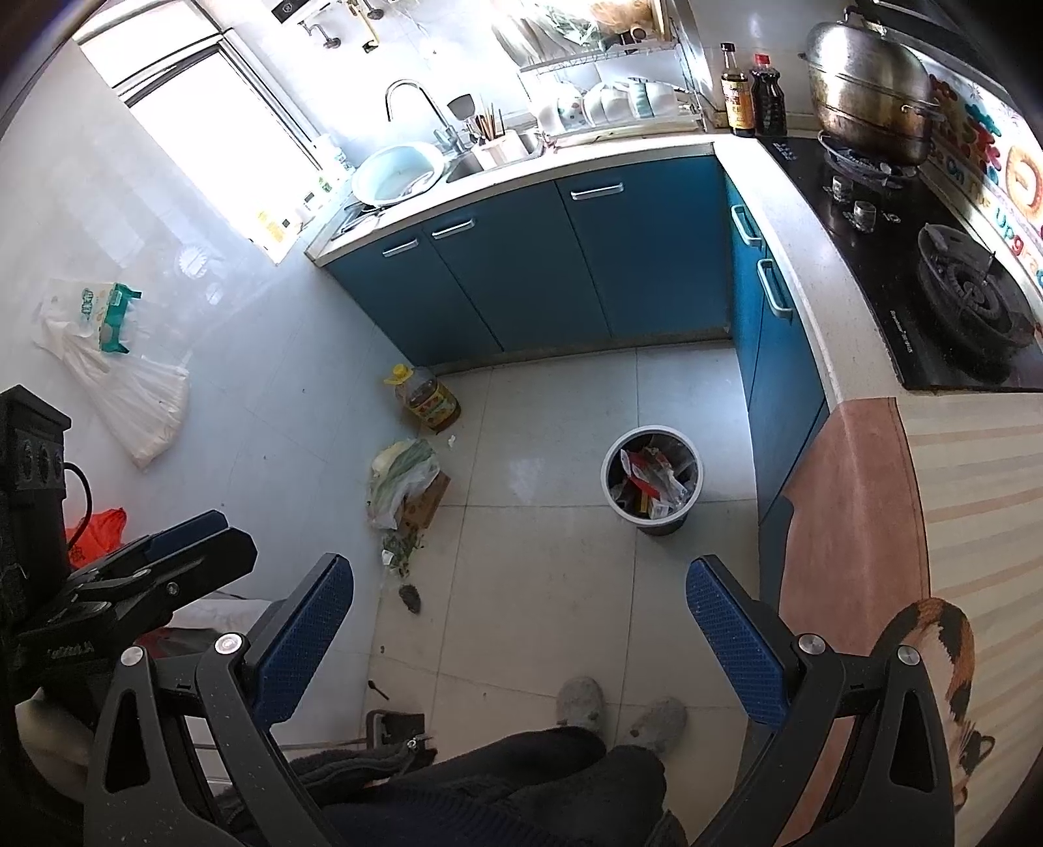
Query: is the oil bottle over 0.26ft wide
Result: yes
Query: Estimate the real-world distance between the oil bottle located at x=427, y=399 and the white trash bin located at x=654, y=479.
Result: approx. 2.9ft
Query: Between the white trash bin and the oil bottle, which is further from where the shot was taken?
Result: the oil bottle
